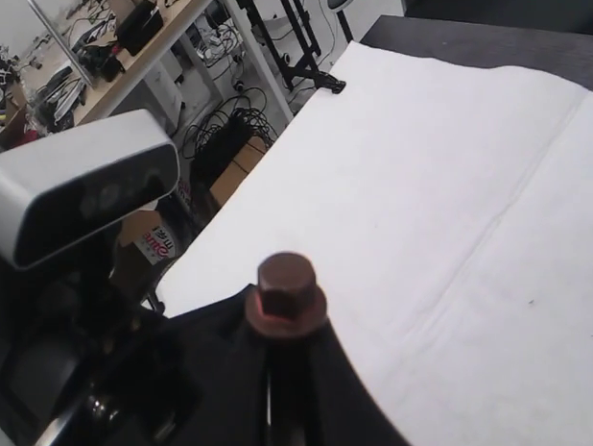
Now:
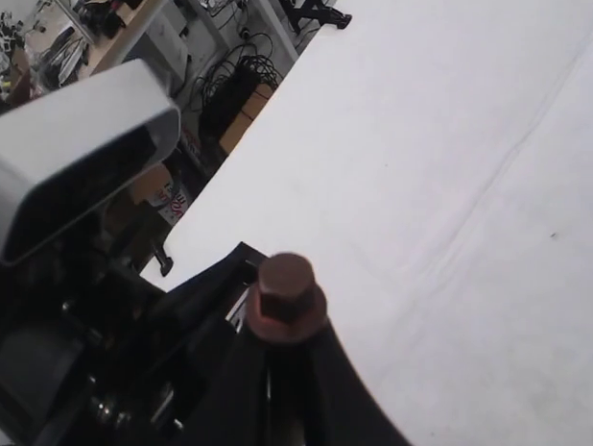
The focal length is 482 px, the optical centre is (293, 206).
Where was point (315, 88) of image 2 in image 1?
[308, 147]
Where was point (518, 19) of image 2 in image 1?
[500, 99]
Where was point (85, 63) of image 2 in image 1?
[82, 104]
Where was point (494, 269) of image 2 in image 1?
[475, 333]
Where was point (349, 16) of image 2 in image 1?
[344, 83]
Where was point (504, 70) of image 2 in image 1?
[486, 144]
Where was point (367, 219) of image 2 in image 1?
[355, 277]
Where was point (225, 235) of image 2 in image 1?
[213, 284]
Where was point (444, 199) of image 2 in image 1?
[429, 262]
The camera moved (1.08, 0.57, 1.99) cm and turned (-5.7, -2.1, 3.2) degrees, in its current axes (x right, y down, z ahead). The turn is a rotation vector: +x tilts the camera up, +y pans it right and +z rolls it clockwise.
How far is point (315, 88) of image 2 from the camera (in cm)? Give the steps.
In image 1: (308, 147)
Lens distortion: small
Corrected for the turn = (308, 147) rotated by (5.7, 2.1, -3.2) degrees = (321, 96)
Disparity in y = 96 - 88 = 8 px, too small to triangulate
Depth by eye: about 64.8 cm
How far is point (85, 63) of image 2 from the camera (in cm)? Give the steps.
In image 1: (82, 104)
Lens distortion: small
Corrected for the turn = (82, 104) rotated by (5.7, 2.1, -3.2) degrees = (91, 66)
Disparity in x = 91 - 85 = 6 px, too small to triangulate
Depth by eye: about 129.3 cm
